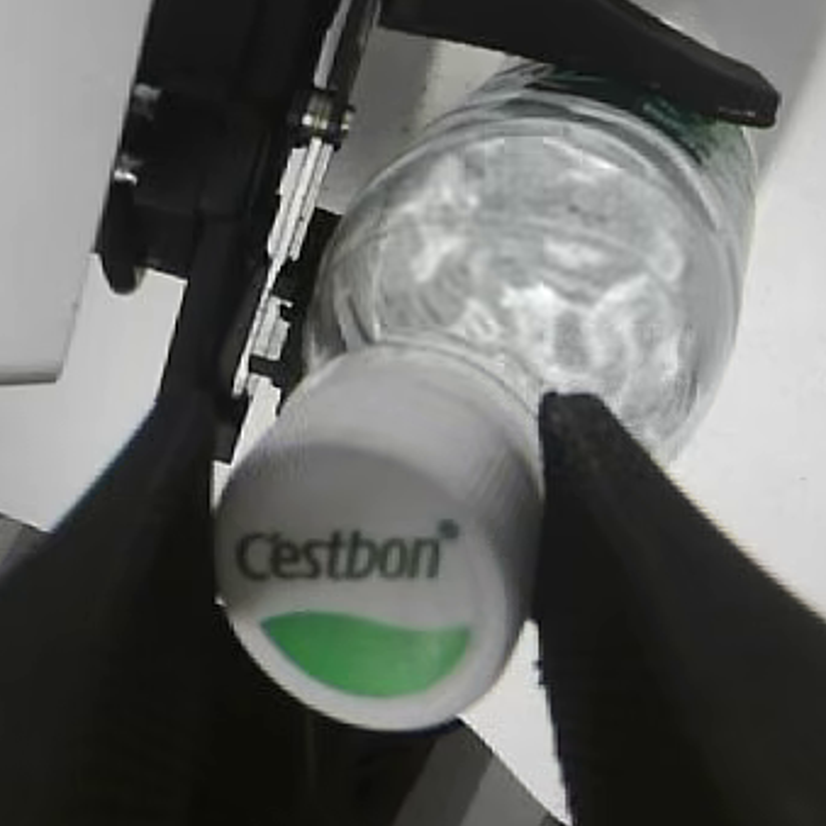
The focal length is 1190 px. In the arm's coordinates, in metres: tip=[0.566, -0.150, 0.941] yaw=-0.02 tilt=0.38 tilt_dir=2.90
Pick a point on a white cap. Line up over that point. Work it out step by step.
White cap: at (378, 571)
Spot straight below the gripper: (381, 491)
Gap right in the picture ≈ 0.004 m
Gap up in the picture ≈ 0.000 m
Picture right, in the arm's axes = (cos(yaw), sin(yaw)) = (cos(-0.02), sin(-0.02)) = (1.000, -0.020)
Picture up, in the arm's axes = (-sin(yaw), cos(yaw)) = (0.020, 1.000)
Move = gap right × picture right + gap up × picture up = 0.004 × (1.000, -0.020) + 0.000 × (0.020, 1.000) = (0.004, 0.000) m
Goal = tip + move = (0.566, -0.150) + (0.004, 0.000) = (0.570, -0.150) m
Length of the move = √(0.004² + 0.000²) = 0.004 m
Lined up already (within 0.02 m)? 0.004 < 0.02, so yes
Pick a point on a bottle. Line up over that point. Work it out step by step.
Bottle: at (544, 271)
Spot straight below the gripper: (381, 491)
Gap right in the picture ≈ 0.006 m
Gap up in the picture ≈ 0.007 m
Picture right, in the arm's axes = (cos(yaw), sin(yaw)) = (cos(-0.02), sin(-0.02)) = (1.000, -0.020)
Picture up, in the arm's axes = (-sin(yaw), cos(yaw)) = (0.020, 1.000)
Move = gap right × picture right + gap up × picture up = 0.006 × (1.000, -0.020) + 0.007 × (0.020, 1.000) = (0.006, 0.007) m
Goal = tip + move = (0.566, -0.150) + (0.006, 0.007) = (0.572, -0.143) m
Length of the move = √(0.006² + 0.007²) = 0.009 m
Lined up already (within 0.02 m)? 0.009 < 0.02, so yes
